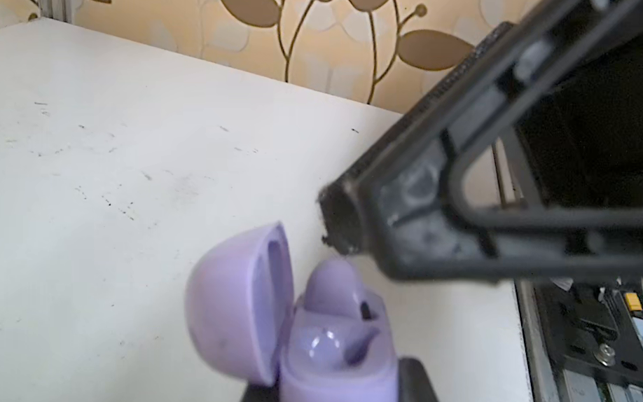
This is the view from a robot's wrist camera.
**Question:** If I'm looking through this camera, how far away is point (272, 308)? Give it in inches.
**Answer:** about 3.5 inches

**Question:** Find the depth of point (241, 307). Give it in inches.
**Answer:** about 3.2 inches

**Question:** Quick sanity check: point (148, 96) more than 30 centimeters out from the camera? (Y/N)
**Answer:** Y

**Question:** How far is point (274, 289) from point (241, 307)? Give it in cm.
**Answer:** about 1.1 centimeters

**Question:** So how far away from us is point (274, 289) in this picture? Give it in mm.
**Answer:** about 92 millimeters

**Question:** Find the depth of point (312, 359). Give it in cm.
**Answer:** about 8.3 centimeters

